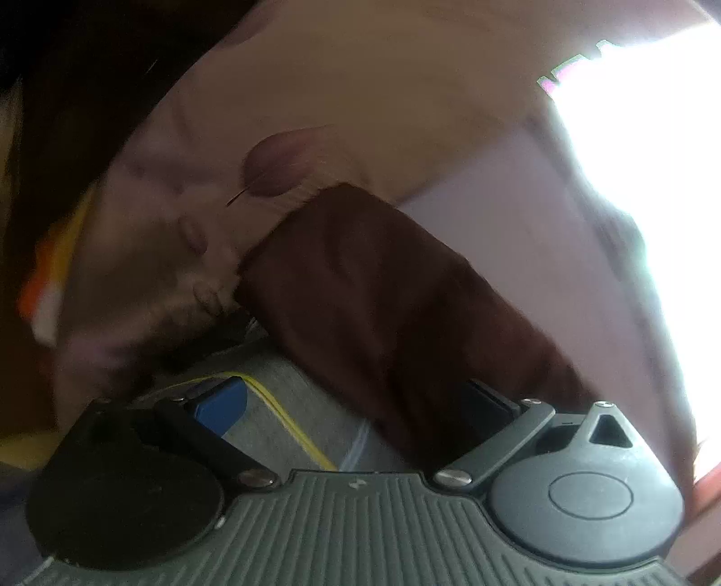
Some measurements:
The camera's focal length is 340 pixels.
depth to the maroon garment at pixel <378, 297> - 237 millimetres
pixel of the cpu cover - can't see any cpu cover
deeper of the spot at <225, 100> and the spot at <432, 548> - the spot at <225, 100>
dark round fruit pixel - not found
